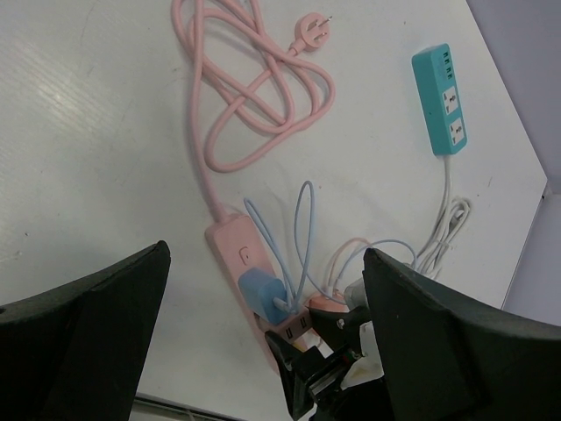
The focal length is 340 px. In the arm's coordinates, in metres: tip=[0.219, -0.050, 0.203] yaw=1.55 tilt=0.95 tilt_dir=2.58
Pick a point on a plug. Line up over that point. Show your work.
Plug: pixel (312, 28)
Spot straight below the gripper: (145, 212)
Gap right in the picture ≈ 0.172 m
Gap up in the picture ≈ 0.192 m
Picture right, in the arm's axes = (cos(yaw), sin(yaw)) = (cos(1.55), sin(1.55)) = (0.021, 1.000)
Picture up, in the arm's axes = (-sin(yaw), cos(yaw)) = (-1.000, 0.021)
Move = gap right × picture right + gap up × picture up = 0.172 × (0.021, 1.000) + 0.192 × (-1.000, 0.021) = (-0.188, 0.176) m
Goal = tip + move = (0.219, -0.050) + (-0.188, 0.176) = (0.031, 0.126) m
Distance to move = √((-0.188)² + 0.176²) = 0.258 m
Already lined up (within 0.02 m)? 0.258 ≥ 0.02, so no
